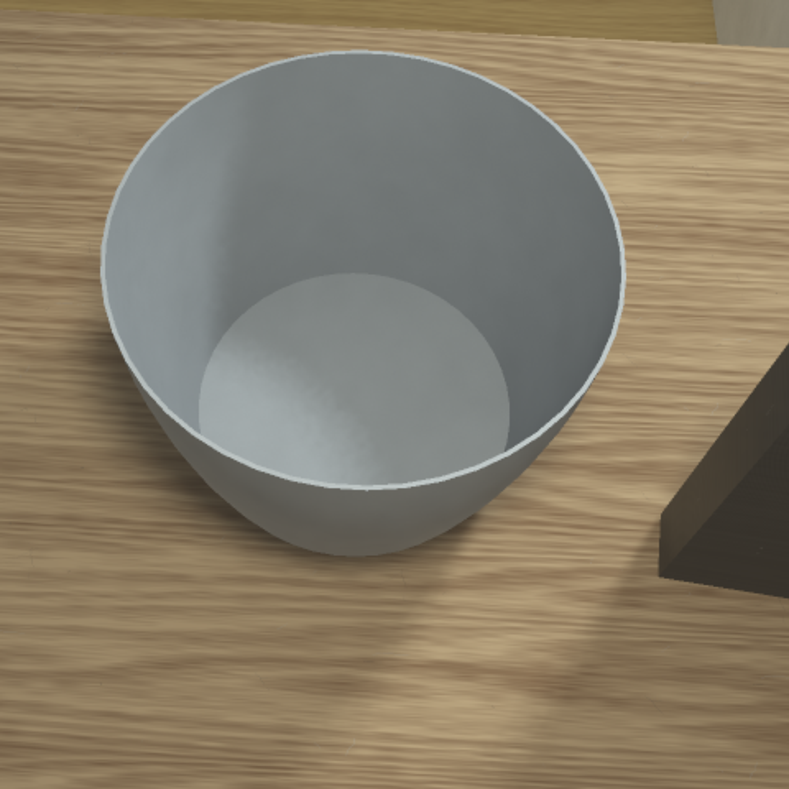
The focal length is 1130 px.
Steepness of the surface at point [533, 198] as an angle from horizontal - 83°
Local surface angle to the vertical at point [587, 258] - 6°
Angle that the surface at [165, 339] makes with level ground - 79°
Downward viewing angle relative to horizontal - 63°
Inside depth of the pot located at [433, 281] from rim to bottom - 5.4 inches
